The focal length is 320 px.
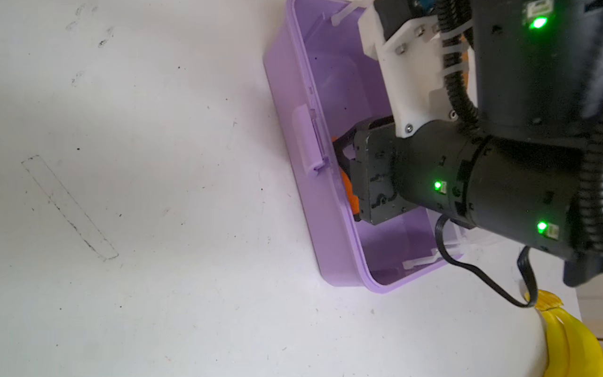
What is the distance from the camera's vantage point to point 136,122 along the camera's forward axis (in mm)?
268

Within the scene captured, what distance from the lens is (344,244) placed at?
0.272 metres

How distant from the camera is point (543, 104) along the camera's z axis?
13.7cm

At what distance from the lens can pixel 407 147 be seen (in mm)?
228

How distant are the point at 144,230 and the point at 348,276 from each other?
0.178m

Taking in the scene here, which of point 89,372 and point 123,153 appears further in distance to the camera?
point 123,153

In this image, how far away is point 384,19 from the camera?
0.738ft

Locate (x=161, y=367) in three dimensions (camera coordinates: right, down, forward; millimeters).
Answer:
(-108, 129, 223)

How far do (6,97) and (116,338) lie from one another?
0.185 meters

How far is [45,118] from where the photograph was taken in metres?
0.232

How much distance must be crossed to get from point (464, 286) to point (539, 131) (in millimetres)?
351

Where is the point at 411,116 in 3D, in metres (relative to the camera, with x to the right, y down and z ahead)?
(0.075, -0.045, 0.230)

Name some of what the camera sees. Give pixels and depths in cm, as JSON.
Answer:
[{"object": "box", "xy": [315, 212], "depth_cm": 30.6}]

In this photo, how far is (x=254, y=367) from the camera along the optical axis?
260mm

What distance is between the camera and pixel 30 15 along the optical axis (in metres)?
0.248

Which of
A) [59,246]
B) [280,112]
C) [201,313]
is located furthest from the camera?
[280,112]

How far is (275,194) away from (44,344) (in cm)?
21.6

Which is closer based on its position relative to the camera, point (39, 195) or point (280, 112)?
point (39, 195)
